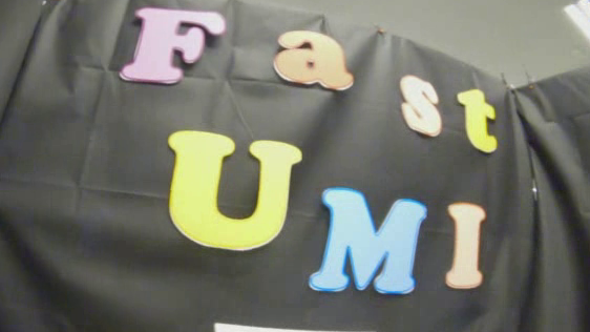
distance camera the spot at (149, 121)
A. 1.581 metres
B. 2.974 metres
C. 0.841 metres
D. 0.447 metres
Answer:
C. 0.841 metres
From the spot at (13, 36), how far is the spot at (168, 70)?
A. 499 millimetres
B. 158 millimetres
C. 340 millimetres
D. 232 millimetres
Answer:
A. 499 millimetres
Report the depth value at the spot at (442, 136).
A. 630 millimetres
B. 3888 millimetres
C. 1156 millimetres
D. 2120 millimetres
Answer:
C. 1156 millimetres
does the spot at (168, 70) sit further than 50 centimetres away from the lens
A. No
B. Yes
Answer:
B. Yes
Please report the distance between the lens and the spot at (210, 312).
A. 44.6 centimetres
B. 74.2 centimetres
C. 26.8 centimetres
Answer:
B. 74.2 centimetres
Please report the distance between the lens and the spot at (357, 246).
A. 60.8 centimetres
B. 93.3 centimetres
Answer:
B. 93.3 centimetres
